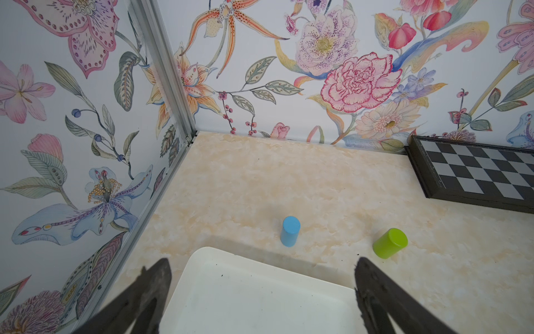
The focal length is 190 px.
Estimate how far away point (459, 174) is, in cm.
41.0
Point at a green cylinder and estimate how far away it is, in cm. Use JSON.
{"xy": [392, 241], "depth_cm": 29.7}
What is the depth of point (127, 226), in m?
0.40
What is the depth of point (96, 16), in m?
0.29
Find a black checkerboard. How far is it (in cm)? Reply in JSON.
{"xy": [475, 173], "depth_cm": 41.3}
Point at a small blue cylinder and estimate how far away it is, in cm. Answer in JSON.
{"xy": [292, 224], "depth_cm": 31.3}
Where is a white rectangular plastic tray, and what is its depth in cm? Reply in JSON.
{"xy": [234, 295], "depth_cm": 29.5}
